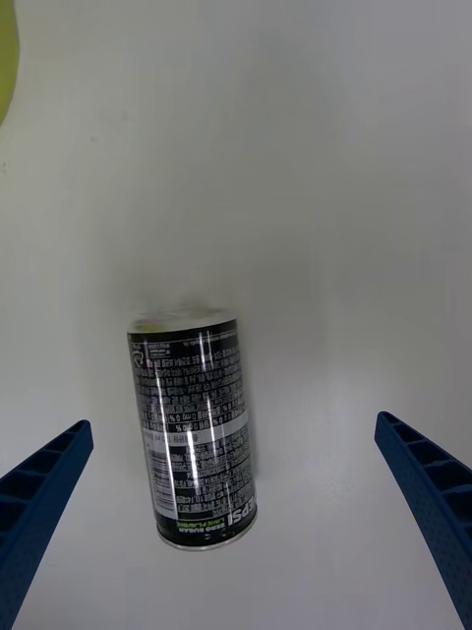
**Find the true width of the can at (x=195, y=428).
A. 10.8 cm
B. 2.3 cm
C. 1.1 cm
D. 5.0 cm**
D

